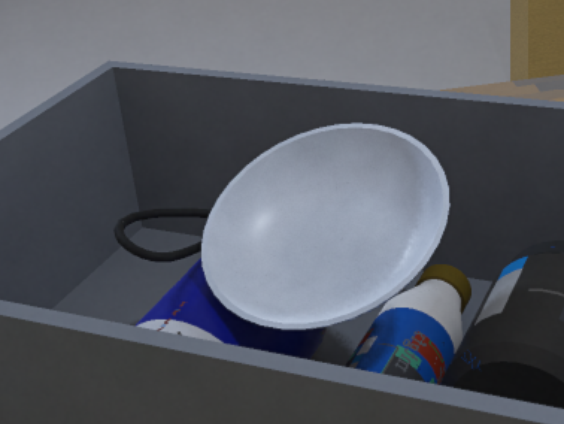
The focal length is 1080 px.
I'm trying to figure out how much farther back the bowl located at column 326, row 226 is than the jar located at column 554, row 332. Any idea? Reply in plain English.
Answer: The bowl located at column 326, row 226 is farther by 7.8 centimeters.
From the camera, how far is pixel column 314, row 412? Reply in plain English.
Answer: That's 39.7 centimeters.
What's the straight distance from the jar located at column 554, row 332 over to the bowl located at column 326, row 226? Reply in plain English.
Answer: Looks like 13.1 centimeters.
Depth to pixel column 469, row 405, please. Reply in plain English.
Answer: 36.6 centimeters, roughly.
Pixel column 115, row 259 is how far from the camera? Reply in plain English.
Answer: Its depth is about 71.1 centimeters.
How much is the distance from pixel column 254, row 226 to pixel column 469, row 405? Reply in plain English.
Answer: Looks like 20.7 centimeters.
